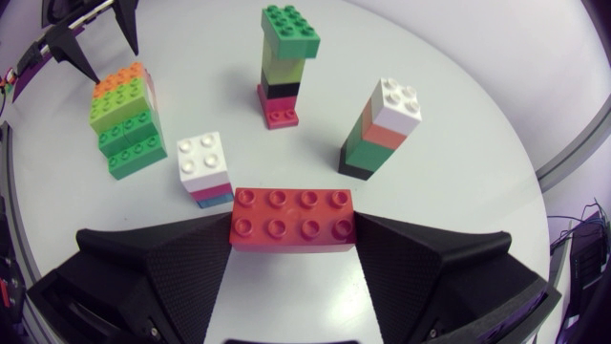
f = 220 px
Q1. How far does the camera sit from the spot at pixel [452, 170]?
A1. About 24.2 cm from the camera.

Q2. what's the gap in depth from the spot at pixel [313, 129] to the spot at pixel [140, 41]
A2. 4.9 cm farther.

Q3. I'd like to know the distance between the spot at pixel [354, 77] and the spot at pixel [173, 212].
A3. Roughly 28.3 cm.

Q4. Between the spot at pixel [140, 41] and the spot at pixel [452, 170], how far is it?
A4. I get 55.7 cm.

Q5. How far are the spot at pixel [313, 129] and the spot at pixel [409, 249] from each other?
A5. Around 18.2 cm, point to point.

